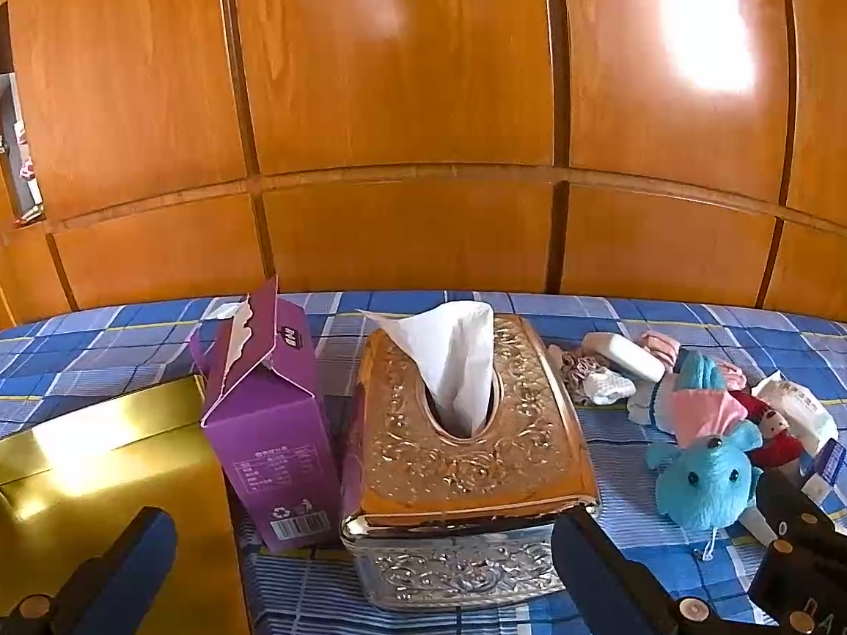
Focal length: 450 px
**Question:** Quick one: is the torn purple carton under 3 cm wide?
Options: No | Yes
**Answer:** No

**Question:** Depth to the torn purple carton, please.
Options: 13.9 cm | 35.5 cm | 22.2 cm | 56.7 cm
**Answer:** 22.2 cm

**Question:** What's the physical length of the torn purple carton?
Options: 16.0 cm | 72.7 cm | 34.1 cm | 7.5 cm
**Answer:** 16.0 cm

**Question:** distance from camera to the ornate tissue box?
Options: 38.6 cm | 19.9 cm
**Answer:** 19.9 cm

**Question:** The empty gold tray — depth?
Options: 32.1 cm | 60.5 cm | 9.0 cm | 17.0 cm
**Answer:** 32.1 cm

